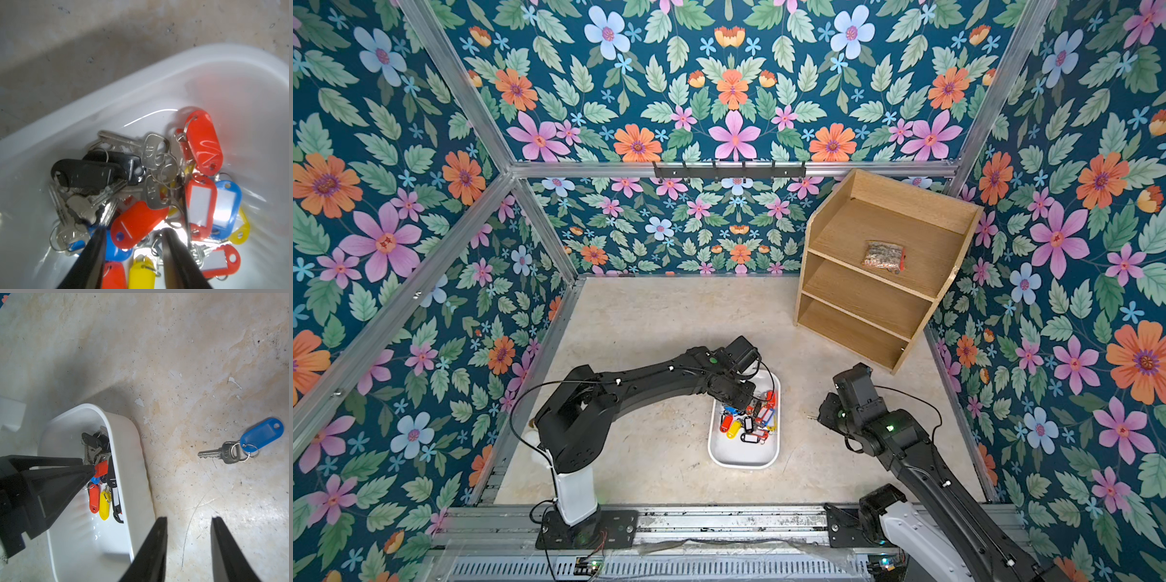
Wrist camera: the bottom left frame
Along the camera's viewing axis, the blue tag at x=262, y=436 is 152 mm out.
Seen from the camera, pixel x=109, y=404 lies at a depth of 297 mm.
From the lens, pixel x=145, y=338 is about 249 mm away.
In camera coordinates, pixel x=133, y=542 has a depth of 187 mm.
